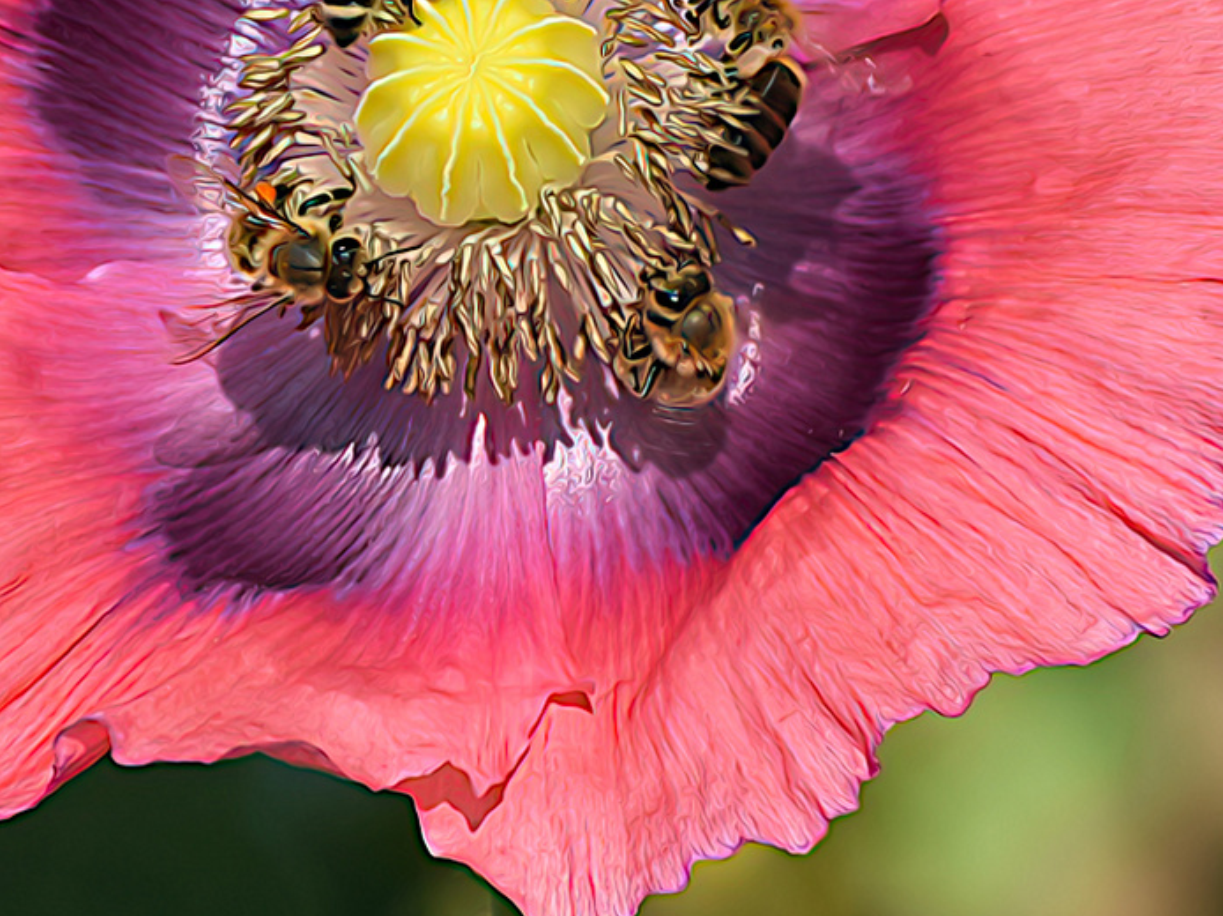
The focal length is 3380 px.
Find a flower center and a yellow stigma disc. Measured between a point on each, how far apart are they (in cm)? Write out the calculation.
Flower center: pixel (501, 147), depth ≈ 19.4 cm
Yellow stigma disc: pixel (481, 103), depth ≈ 19.4 cm
Offset in the image plane ≈ 0.3 cm
Depth offset = 19.4 - 19.4 = 0.0 cm
Straight-line distance = sqrt(offset in the image plane^2 + depth offset^2) = sqrt(0.3^2 + 0.0^2) = 0.3 cm
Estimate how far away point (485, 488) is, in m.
0.19
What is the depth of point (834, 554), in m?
0.17
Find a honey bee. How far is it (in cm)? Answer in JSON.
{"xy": [284, 251], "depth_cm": 19.0}
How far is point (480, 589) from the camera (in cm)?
18.5
